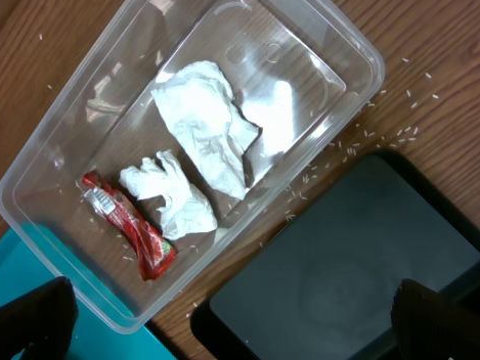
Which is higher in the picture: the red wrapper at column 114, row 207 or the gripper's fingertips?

the red wrapper at column 114, row 207

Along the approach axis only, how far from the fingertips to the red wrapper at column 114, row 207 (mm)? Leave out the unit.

245

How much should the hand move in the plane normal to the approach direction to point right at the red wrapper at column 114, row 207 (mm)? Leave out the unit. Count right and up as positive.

(-132, -114)

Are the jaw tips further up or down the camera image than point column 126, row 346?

up

